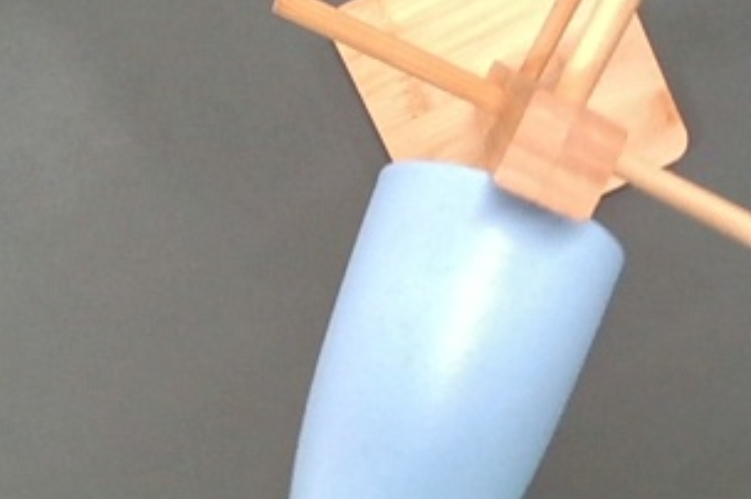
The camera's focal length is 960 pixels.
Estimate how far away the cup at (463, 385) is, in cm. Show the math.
Actual size ≈ 6.8 cm
Endpoints: (328, 332), (557, 423)
Size in pixels = √((557 - 328)² + (423 - 332)²) = 246 px
Distance = focal length × actual size / size in pixels = 960 × 6.8 / 246 = 26.5 cm
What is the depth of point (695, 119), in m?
0.559
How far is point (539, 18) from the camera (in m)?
0.538
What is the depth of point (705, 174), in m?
0.566
